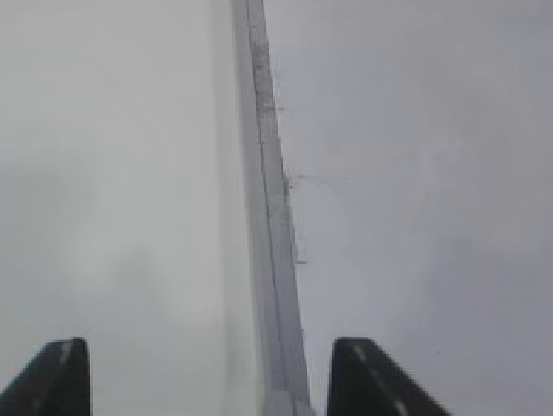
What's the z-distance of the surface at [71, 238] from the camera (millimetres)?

Roughly 364 mm from the viewpoint.

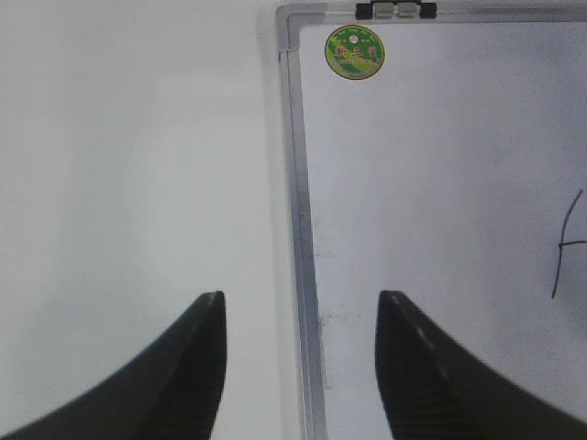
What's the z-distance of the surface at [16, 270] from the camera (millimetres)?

Roughly 346 mm from the viewpoint.

